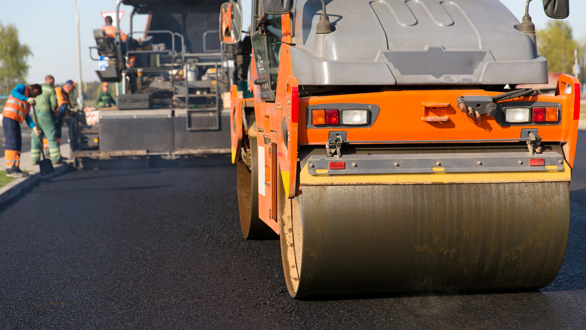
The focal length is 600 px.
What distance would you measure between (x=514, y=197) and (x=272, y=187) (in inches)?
66.7

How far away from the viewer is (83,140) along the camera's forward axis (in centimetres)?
1095

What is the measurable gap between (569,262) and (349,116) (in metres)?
2.36

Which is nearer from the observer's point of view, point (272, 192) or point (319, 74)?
point (319, 74)

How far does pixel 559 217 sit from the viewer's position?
338 centimetres

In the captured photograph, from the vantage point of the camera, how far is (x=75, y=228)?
20.3 feet

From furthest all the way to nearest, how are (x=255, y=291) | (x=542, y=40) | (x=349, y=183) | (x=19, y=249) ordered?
(x=542, y=40)
(x=19, y=249)
(x=255, y=291)
(x=349, y=183)

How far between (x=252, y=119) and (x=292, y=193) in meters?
2.21

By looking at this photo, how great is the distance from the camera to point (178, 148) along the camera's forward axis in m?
10.8

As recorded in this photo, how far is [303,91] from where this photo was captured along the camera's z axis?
371 centimetres

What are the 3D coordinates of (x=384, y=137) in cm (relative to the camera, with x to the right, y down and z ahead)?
(52, -15, 335)

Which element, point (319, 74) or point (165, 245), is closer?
point (319, 74)

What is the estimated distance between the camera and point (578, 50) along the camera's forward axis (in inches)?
2231

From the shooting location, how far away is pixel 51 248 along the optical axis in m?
5.36

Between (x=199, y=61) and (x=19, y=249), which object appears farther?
(x=199, y=61)

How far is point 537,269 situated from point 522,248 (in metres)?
0.19

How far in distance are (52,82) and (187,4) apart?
3.16 m

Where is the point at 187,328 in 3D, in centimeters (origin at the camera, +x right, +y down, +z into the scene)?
(-59, 92, 333)

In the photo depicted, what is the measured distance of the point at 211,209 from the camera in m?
7.18

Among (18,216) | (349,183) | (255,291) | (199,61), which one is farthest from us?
(199,61)

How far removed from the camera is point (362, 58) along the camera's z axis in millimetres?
3525

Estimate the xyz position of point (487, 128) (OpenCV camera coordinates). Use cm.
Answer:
(110, -21, 337)

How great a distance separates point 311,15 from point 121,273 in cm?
237
